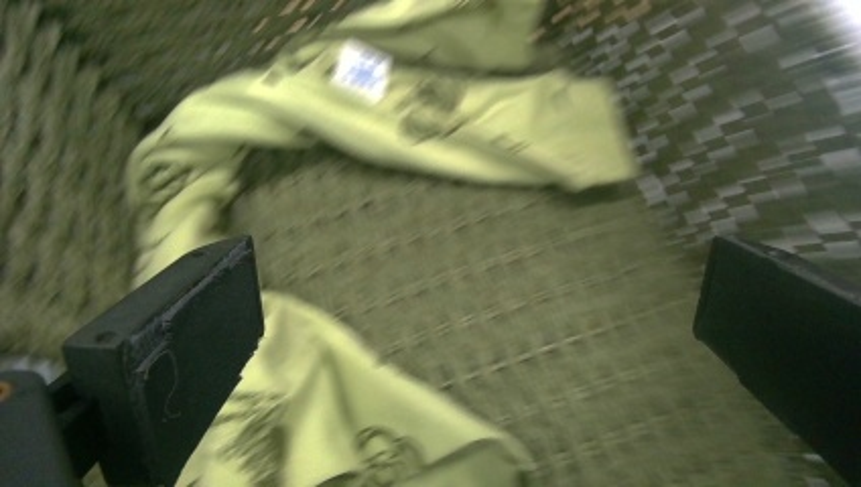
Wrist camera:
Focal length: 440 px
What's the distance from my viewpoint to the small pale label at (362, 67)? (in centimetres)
24.0
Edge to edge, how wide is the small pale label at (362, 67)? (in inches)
1.1
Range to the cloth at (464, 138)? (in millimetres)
240
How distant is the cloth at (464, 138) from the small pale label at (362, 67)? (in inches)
2.7
